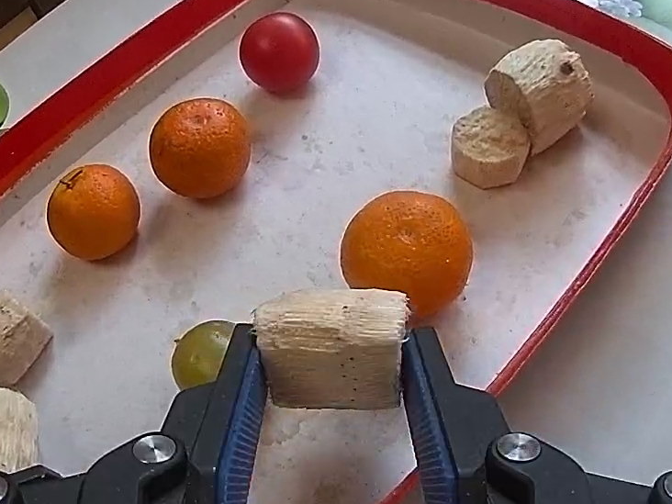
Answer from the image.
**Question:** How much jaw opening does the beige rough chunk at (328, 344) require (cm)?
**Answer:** 2.9

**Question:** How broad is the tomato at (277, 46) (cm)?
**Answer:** 3.1

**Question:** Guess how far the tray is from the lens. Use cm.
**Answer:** 24.0

